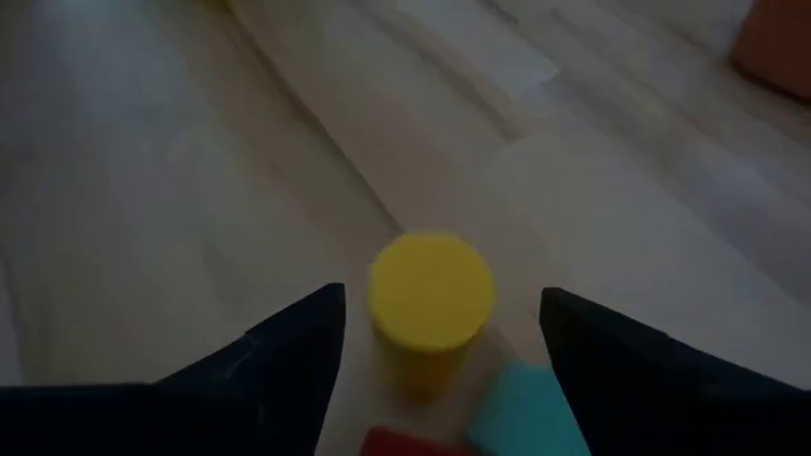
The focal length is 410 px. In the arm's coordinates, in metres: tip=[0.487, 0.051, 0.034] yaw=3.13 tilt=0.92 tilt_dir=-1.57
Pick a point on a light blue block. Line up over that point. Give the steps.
Light blue block: at (525, 423)
Going straight down, the gripper lands at: (449, 301)
Gap right in the image ≈ 0.022 m
Gap up in the image ≈ -0.026 m
Image right, in the arm's axes = (cos(yaw), sin(yaw)) = (cos(3.13), sin(3.13)) = (-1.000, 0.012)
Image up, in the arm's axes = (-sin(yaw), cos(yaw)) = (-0.012, -1.000)
Move = gap right * image right + gap up * image up = 0.022 * (-1.000, 0.012) + (-0.026) * (-0.012, -1.000) = (-0.022, 0.026) m
New position = tip + move = (0.487, 0.051) + (-0.022, 0.026) = (0.465, 0.077) m
Distance to move = sqrt((-0.022)^2 + 0.026^2) = 0.034 m
Lined up already (within 0.02 m)? 0.034 >= 0.02, so no
